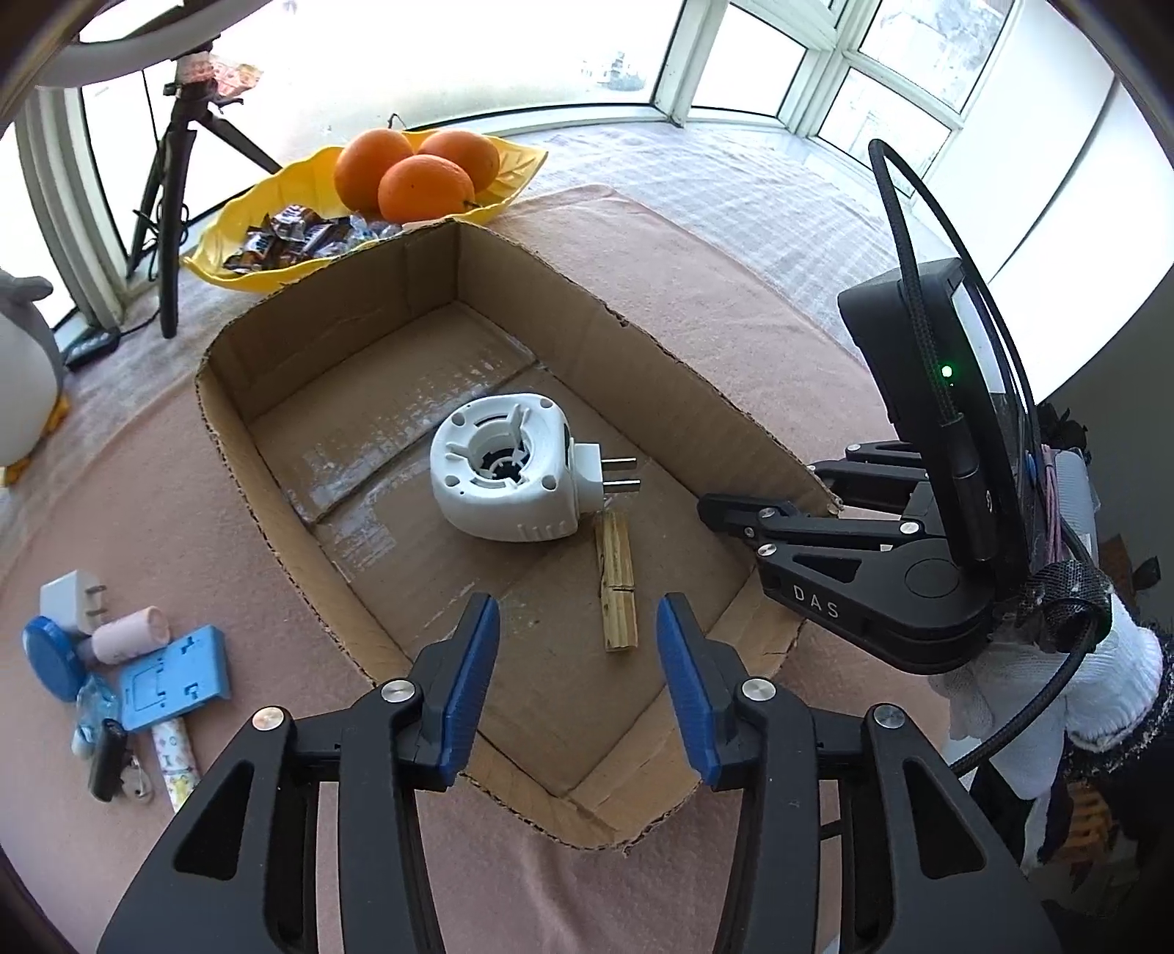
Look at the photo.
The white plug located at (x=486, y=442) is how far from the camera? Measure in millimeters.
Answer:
179
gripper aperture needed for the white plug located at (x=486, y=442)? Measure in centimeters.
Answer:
6
